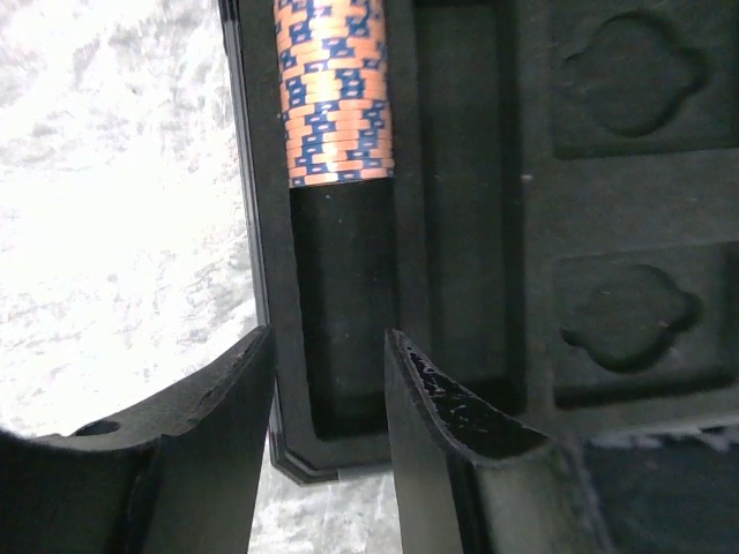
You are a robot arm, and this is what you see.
Q: Tell me how much more distant the spot at pixel (72, 31) is than the spot at pixel (299, 87). Use centimetres.
A: 4.1
Q: I want to know how far the spot at pixel (135, 421) is from the spot at pixel (724, 257). Use centimetres.
A: 25.0
Q: Please estimate how far the spot at pixel (374, 46) lies from the spot at pixel (72, 31). Use centimetres.
A: 14.0
Q: how far between the spot at pixel (299, 87) and the spot at pixel (370, 126)
Use centimetres.
A: 2.8
